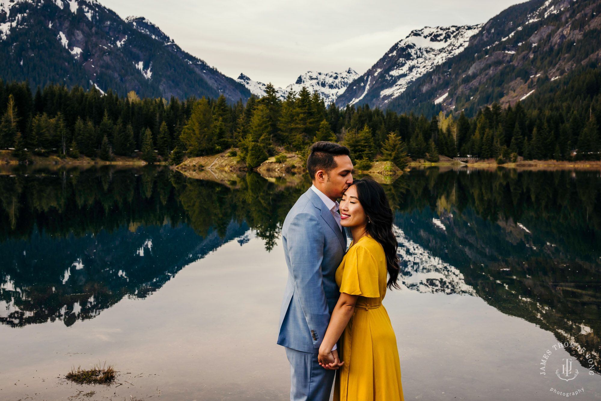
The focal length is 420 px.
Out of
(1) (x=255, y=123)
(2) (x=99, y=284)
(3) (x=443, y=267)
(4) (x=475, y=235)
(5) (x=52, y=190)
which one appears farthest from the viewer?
(1) (x=255, y=123)

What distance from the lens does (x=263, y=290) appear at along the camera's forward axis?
33.2 feet

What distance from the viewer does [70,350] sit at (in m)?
6.58

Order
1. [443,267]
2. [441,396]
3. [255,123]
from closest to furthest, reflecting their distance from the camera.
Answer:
1. [441,396]
2. [443,267]
3. [255,123]

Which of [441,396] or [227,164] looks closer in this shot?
[441,396]

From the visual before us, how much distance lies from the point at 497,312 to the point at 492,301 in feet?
2.18

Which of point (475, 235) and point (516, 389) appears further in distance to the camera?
point (475, 235)

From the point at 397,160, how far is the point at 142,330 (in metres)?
66.6

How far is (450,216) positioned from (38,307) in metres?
17.9

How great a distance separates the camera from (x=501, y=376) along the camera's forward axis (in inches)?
235

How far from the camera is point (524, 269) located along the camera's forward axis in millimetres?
11867

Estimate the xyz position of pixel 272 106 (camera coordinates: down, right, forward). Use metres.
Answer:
(-16.20, -4.86, 72.19)

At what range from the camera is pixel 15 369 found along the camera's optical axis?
233 inches

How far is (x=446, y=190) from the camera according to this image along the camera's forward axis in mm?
34031

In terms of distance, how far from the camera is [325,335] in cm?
337

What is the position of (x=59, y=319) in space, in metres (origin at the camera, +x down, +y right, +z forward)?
(2.24, -4.56, 7.88)

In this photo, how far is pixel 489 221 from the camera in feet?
63.5

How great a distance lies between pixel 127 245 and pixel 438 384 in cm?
1156

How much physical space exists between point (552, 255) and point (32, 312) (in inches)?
570

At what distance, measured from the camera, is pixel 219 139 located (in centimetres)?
7888

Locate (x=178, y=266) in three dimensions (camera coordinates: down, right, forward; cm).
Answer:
(191, -352, 1209)

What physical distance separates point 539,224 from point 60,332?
18741 millimetres

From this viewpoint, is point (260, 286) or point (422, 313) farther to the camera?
point (260, 286)
